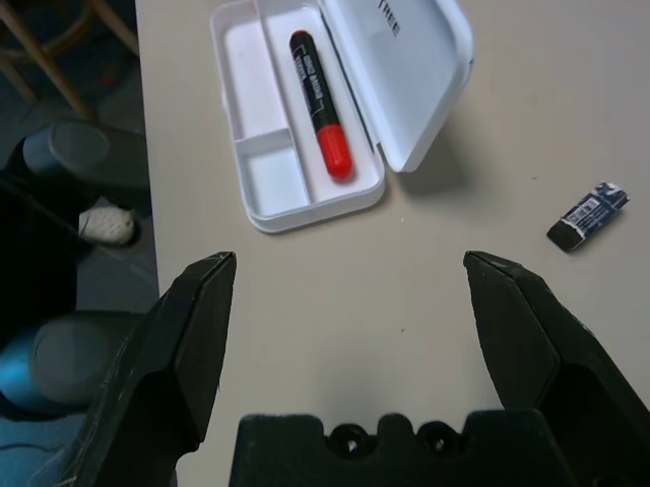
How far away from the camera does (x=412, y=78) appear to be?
0.202 meters

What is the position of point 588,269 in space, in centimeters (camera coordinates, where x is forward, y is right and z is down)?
(20.7, 14.0, 1.4)

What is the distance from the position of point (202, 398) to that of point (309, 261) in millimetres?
140

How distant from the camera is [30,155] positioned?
421 mm

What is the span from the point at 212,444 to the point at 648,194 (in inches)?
10.52

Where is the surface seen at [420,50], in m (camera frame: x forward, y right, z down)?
(0.192, 0.049, -0.093)

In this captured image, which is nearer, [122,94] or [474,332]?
[474,332]

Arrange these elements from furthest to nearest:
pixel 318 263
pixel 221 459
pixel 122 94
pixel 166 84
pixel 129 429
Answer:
pixel 122 94 > pixel 166 84 > pixel 318 263 > pixel 221 459 > pixel 129 429

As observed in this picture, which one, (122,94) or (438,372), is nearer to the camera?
(438,372)

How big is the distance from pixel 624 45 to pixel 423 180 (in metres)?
0.171

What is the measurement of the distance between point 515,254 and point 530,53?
15.2 cm

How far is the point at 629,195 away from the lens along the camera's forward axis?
0.221 meters

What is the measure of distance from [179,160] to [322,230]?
0.366ft

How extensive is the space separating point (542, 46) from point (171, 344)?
0.308 metres

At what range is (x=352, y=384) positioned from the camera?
7.75 inches

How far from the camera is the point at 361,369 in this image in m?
0.199

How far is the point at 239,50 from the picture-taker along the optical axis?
30.1 centimetres

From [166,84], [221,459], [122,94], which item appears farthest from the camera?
[122,94]

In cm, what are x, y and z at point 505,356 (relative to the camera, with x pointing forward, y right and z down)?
(9.6, 4.5, 2.8)

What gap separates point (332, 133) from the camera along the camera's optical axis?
24.4 cm

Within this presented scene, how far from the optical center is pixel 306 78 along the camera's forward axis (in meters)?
0.266

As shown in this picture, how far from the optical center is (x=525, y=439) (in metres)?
0.059
